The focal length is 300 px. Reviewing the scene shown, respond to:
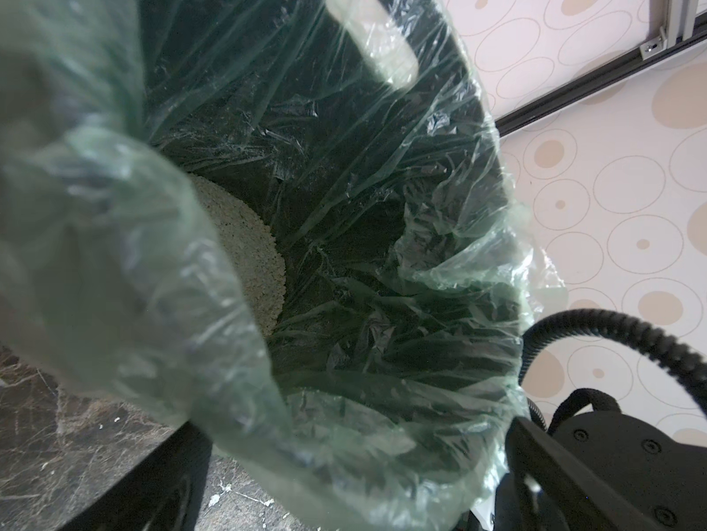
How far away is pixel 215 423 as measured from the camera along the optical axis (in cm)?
7.5

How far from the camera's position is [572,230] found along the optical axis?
2.081 ft

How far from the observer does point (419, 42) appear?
159 millimetres

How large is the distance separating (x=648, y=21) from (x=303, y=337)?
75.0 cm

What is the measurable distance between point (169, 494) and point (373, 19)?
194 mm

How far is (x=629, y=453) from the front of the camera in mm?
136

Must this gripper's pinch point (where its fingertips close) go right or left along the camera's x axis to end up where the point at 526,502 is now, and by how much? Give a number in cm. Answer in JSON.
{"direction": "right", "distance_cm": 4.8}

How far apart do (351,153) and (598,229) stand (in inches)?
25.14

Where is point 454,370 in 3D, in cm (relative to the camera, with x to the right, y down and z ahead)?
(4.8, 4.7, 14.1)

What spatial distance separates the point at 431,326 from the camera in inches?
6.68

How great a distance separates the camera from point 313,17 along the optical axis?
145 mm

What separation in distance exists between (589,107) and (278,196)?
2.320 ft

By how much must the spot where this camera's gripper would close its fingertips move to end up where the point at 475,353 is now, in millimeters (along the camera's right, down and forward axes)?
(57, -11, 46)

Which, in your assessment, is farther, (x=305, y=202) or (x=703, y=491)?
(x=305, y=202)

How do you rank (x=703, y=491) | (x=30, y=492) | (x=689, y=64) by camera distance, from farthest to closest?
(x=689, y=64) > (x=30, y=492) > (x=703, y=491)

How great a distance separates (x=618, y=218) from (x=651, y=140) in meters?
0.14

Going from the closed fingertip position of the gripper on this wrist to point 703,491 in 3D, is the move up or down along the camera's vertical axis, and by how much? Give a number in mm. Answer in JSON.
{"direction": "down", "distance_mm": 35}

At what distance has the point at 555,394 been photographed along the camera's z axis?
0.65 m

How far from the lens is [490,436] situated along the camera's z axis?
102 millimetres

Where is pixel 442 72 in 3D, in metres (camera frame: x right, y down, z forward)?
(0.050, -0.102, 0.167)

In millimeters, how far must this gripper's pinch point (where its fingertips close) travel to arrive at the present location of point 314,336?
156

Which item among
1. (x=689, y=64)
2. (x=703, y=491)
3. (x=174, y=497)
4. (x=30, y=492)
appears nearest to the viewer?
(x=174, y=497)

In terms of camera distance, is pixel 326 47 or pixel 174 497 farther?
pixel 326 47

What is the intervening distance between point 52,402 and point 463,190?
30.1cm

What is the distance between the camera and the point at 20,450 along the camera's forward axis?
7.41 inches

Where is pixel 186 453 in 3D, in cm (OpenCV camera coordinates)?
(-4.6, 4.9, 8.2)
